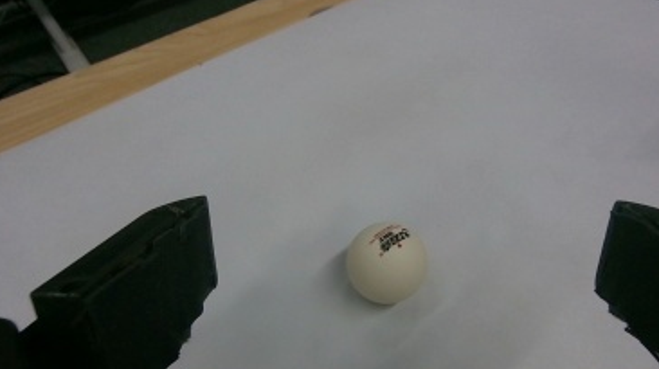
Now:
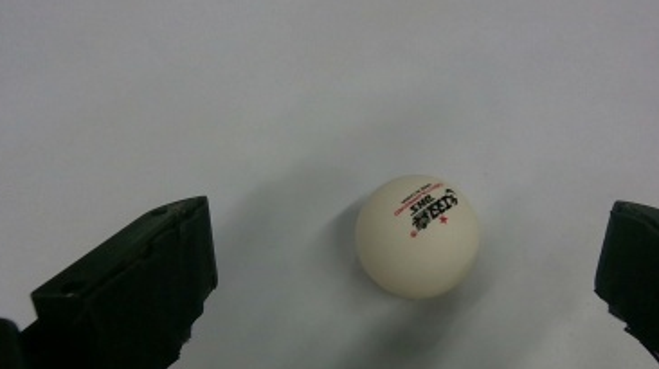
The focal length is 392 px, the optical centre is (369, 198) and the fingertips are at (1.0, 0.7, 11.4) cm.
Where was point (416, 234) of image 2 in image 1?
[383, 255]
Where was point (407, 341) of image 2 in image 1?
[387, 338]
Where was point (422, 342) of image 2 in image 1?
[399, 340]
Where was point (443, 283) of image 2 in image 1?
[404, 289]
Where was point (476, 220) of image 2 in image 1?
[423, 248]
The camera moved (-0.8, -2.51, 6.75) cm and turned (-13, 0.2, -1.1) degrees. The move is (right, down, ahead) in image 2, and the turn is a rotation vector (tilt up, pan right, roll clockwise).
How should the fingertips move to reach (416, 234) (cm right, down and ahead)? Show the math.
In image 1: (383, 255)
Lens distortion: small
Corrected for the turn = (383, 255) rotated by (13, -0.2, 1.1) degrees = (381, 166)
Parallax in y = 166 - 234 = -68 px
Pixels from centre = 166 - 198 = -32 px
Depth = (focal length * move down - pixels from centre * move ahead) / parallax = (392 * (-2.51) - (-32) * 6.75) / (-68) = (-983.92 - (-216)) / (-68) = -767.92 / (-68) = 11.3 cm
Right of the camera = (x - centre x) * depth / focal length = (416 - 369) * 11.3 / 392 = 1.4 cm
Down from the camera = (y - centre y) * depth / focal length = (234 - 198) * 11.3 / 392 = 1.0 cm
Offset = (right, down, depth) - fingertips = (1.4, 1.0, 11.3) - (1.0, 0.7, 11.4) = (0.4, 0.3, -0.1) cm
Would the fingertips close on that exact spot? yes
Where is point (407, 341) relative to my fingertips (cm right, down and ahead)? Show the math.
In image 1: (387, 338)
Lens distortion: small
Corrected for the turn = (387, 338) rotated by (13, -0.2, 1.1) degrees = (383, 244)
Parallax in y = 244 - 341 = -97 px
Pixels from centre = 244 - 198 = 46 px
Depth = (focal length * move down - pixels from centre * move ahead) / parallax = (392 * (-2.51) - 46 * 6.75) / (-97) = (-983.92 - 310.5) / (-97) = -1294.42 / (-97) = 13.3 cm
Right of the camera = (x - centre x) * depth / focal length = (407 - 369) * 13.3 / 392 = 1.3 cm
Down from the camera = (y - centre y) * depth / focal length = (341 - 198) * 13.3 / 392 = 4.9 cm
Offset = (right, down, depth) - fingertips = (1.3, 4.9, 13.3) - (1.0, 0.7, 11.4) = (0.3, 4.2, 1.9) cm
Would the fingertips close on that exact spot? no
